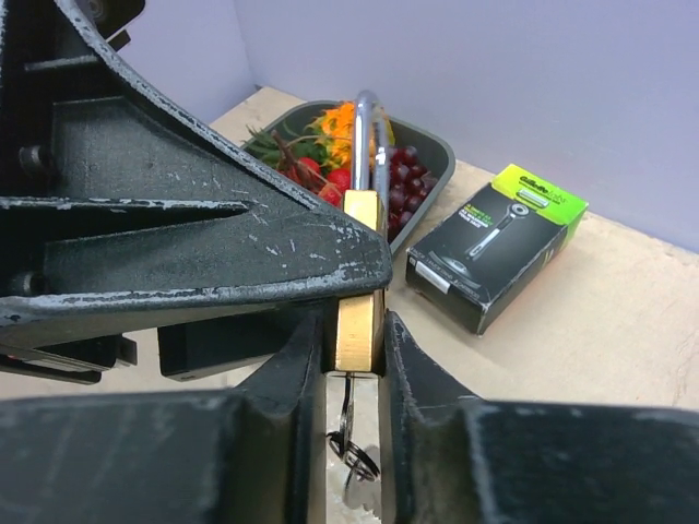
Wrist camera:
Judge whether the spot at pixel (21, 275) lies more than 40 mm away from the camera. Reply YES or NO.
YES.
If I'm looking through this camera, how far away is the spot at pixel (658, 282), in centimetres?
That's 47.6 cm.
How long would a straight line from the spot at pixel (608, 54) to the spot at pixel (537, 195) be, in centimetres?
The distance is about 14.9 cm.
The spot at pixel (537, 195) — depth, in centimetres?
Somewhere near 45.8 cm.
